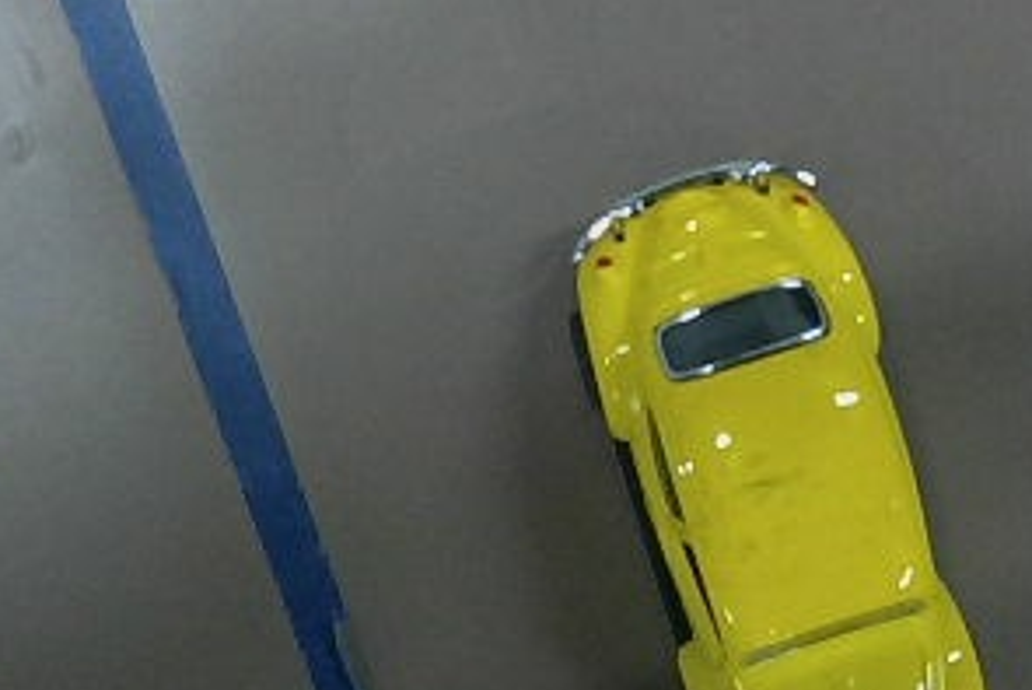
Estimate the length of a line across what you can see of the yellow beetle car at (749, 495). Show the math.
True size ≈ 4.1 cm
Endpoints: (648, 528), (905, 446)
Size in the image = sqrt((905 - 648)^2 + (528 - 446)^2) = 270 px
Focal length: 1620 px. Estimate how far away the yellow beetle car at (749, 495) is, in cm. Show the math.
Distance = focal length * true size / size in the image = 1620 * 4.1 / 270 = 24.6 cm
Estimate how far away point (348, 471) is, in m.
0.269
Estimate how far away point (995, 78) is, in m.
0.261
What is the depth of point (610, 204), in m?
0.263
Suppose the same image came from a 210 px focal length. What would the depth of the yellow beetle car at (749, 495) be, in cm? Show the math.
Distance = focal length * true size / size in the image = 210 * 4.1 / 270 = 3.2 cm
